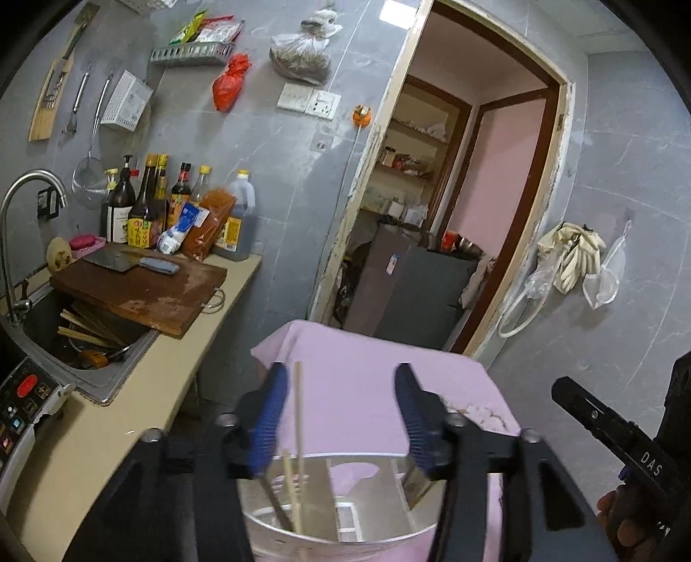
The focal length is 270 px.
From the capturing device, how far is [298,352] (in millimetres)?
461

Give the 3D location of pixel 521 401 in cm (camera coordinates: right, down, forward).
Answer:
(72.8, 40.8, 84.3)

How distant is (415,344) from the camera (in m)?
1.491

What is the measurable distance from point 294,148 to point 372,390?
2.188 ft

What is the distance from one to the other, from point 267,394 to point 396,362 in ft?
1.529

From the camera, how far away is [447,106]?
5.399 ft

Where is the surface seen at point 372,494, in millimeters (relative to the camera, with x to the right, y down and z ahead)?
(30, 181, 201)

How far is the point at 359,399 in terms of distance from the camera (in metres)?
0.409

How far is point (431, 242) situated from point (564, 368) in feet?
3.240

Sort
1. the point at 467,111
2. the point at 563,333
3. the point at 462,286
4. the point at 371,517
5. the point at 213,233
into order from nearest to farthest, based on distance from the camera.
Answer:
the point at 371,517, the point at 213,233, the point at 563,333, the point at 462,286, the point at 467,111

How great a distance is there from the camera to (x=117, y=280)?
391 mm

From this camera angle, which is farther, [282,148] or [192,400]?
[192,400]

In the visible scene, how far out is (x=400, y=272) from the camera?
126.8 cm

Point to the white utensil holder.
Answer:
[328,515]

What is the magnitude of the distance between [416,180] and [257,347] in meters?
2.010

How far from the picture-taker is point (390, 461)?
7.48 inches

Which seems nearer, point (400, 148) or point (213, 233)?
point (213, 233)

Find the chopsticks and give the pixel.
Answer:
(299, 450)

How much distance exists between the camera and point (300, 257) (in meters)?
0.831
